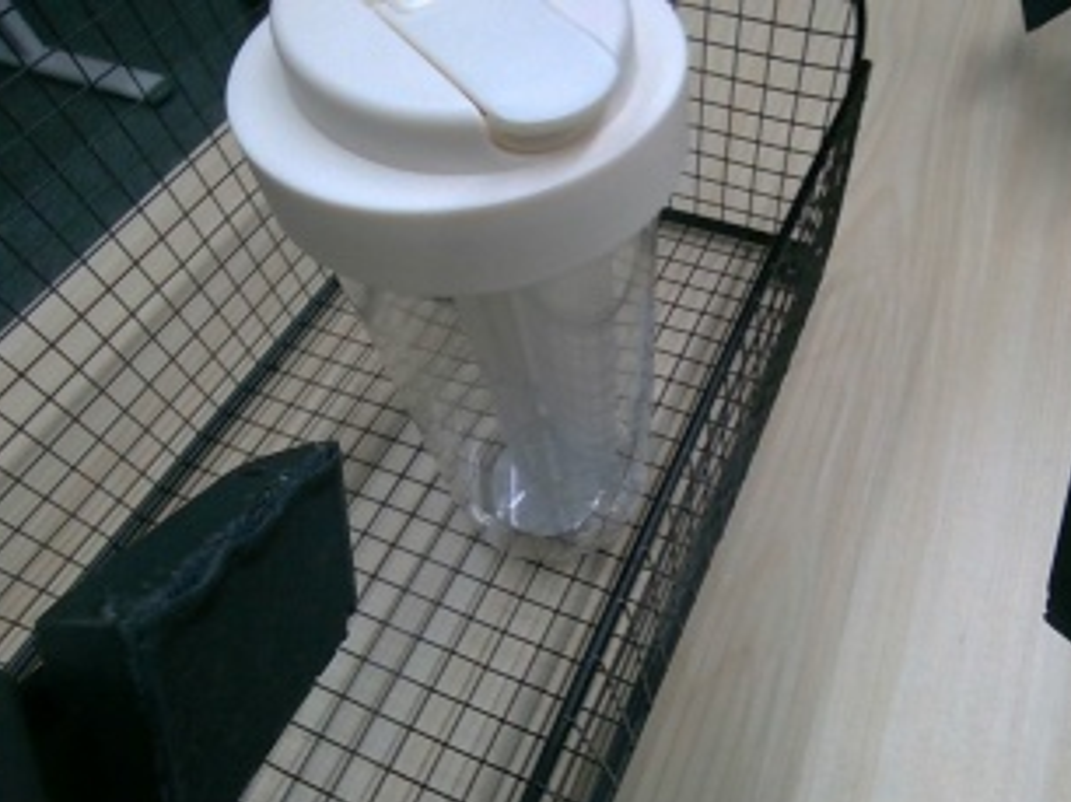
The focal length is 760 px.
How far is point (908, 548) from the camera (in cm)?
27.4
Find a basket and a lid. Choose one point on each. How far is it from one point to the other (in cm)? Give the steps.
Basket: at (131, 344), depth ≈ 34.4 cm
Lid: at (460, 127), depth ≈ 11.8 cm
Difference across the image ≈ 20.3 cm
Depth difference = 34.4 - 11.8 = 22.6 cm
Straight-line distance = √(difference across the image² + depth difference²) = √(20.3² + 22.6²) = 30.4 cm
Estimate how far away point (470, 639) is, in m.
0.263
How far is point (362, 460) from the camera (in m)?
0.306
